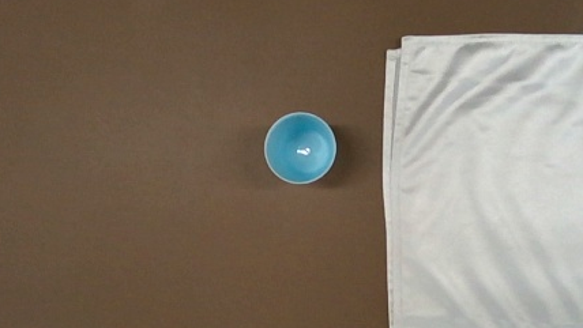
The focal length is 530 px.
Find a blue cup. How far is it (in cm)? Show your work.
Position in the image: (300, 140)
Endpoints: (264, 147), (335, 147)
Span in pixels = 335 − 264 = 71 px
Real span ≈ 7.9 cm
Depth = focal length × real span / span in pixels = 530 × 7.9 / 71 = 59.0 cm
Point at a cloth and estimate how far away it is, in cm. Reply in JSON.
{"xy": [572, 174], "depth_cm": 62.6}
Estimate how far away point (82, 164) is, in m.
0.664
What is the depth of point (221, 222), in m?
0.656
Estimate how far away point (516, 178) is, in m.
0.630
